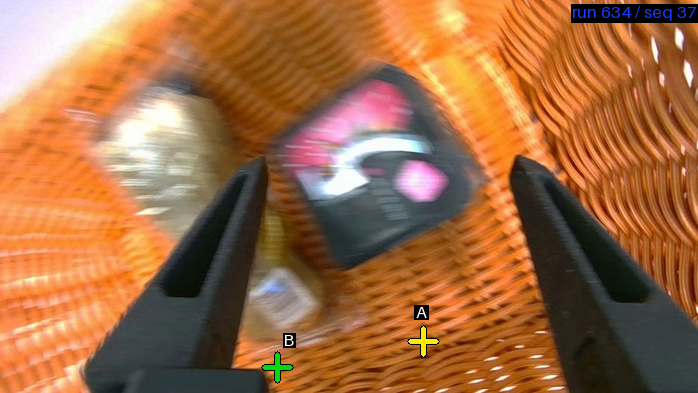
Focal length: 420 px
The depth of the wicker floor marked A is 189 millimetres.
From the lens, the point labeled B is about 208 millimetres away.
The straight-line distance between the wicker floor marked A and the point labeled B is 75 millimetres.
